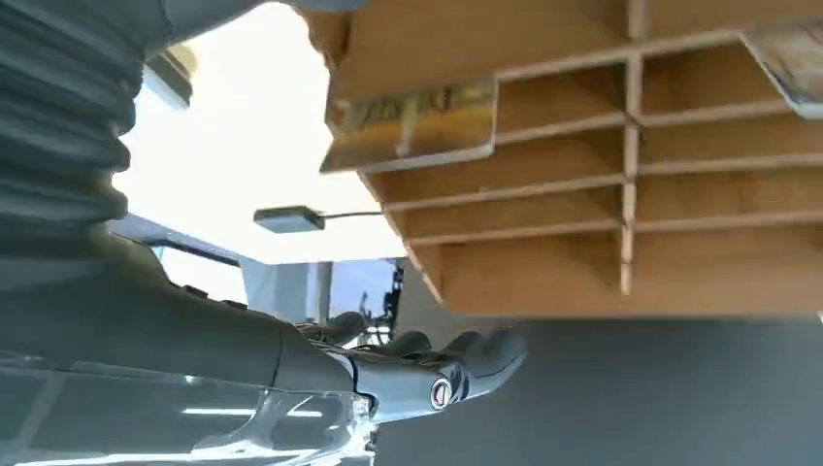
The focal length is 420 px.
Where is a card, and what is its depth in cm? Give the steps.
Pixel: (412, 127)
Edges: (333, 140), (494, 111)
Size in the image = sqrt((494 - 333)^2 + (140 - 111)^2) = 164 px
Physical size: about 5.2 cm
Distance = focal length * physical size / size in the image = 420 * 5.2 / 164 = 13.3 cm
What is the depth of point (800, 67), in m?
0.100
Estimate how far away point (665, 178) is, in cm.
17.6
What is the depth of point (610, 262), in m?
0.221
